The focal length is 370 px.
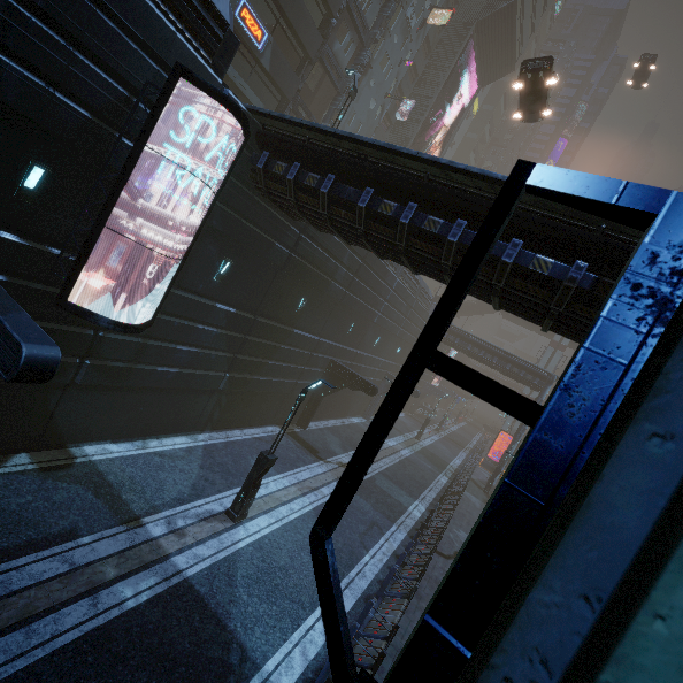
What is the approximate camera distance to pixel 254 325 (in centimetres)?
1613

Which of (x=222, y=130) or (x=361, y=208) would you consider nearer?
(x=361, y=208)

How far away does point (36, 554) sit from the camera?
8.33m

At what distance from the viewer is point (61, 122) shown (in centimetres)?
779

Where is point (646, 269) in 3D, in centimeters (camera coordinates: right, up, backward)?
(104, 24, -123)

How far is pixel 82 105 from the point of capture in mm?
8064

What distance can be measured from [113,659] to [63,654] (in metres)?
0.86

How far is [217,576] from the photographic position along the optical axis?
10238 mm

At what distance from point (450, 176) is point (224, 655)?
12215 mm

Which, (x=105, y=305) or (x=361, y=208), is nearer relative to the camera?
(x=361, y=208)

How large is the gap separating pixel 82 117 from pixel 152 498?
10.5 metres

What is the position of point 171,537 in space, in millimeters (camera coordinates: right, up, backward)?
(-4799, -5541, -10634)

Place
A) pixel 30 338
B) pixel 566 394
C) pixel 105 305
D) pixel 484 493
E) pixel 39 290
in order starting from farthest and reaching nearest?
pixel 484 493
pixel 105 305
pixel 39 290
pixel 30 338
pixel 566 394

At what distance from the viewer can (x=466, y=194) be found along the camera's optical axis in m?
8.49

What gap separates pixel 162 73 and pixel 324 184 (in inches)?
183

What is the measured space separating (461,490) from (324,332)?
15382 millimetres

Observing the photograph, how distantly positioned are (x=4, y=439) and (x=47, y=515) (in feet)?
8.96

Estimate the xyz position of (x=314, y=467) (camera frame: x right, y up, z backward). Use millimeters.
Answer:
(-1421, -6642, -19684)

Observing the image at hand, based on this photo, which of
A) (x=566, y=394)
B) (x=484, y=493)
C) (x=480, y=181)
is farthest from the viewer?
(x=484, y=493)

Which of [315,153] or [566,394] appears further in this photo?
[315,153]

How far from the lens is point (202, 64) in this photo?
370 inches

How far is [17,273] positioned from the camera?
852 cm

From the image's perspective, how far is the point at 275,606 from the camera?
33.8ft
